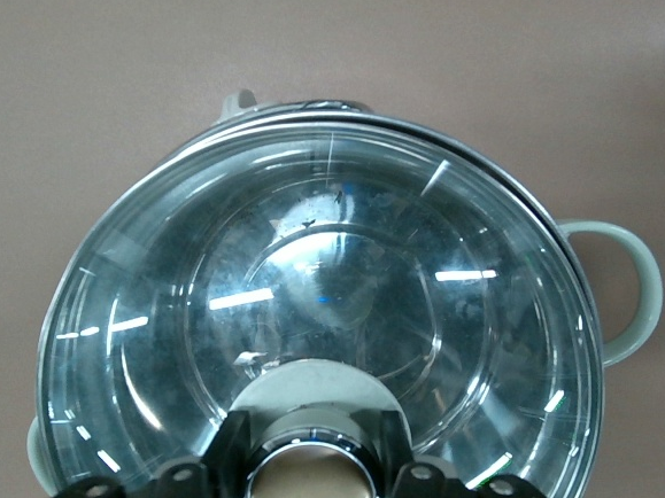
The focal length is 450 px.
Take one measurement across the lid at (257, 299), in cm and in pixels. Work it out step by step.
Real size ≈ 22.1 cm
Opposite edges: (58, 290), (594, 316)
Size in pixels = √((594 - 58)² + (316 - 290)²) = 537 px
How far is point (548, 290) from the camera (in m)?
0.187
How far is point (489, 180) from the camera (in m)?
0.176
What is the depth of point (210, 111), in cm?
30.0
